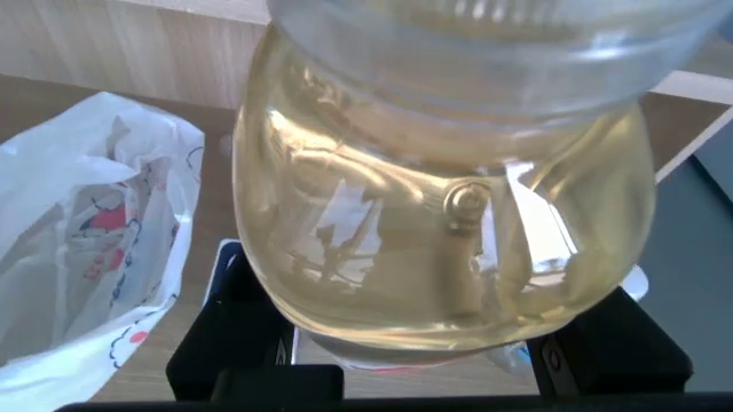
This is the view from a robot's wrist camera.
[request] Estimate, in the real 3D scene, the distance from the point at (96, 117) to the point at (659, 306).
[reply] Around 1758 millimeters.
[request] At what distance from the camera does the point at (96, 117) appear?
[reply] Around 392 millimeters.
[request] Has the point at (88, 135) got more than 700 millimeters of space between it and the camera?
[reply] No.
[request] Of the two, the point at (55, 285) and the point at (165, 274), which one is farther back?
[reply] The point at (55, 285).
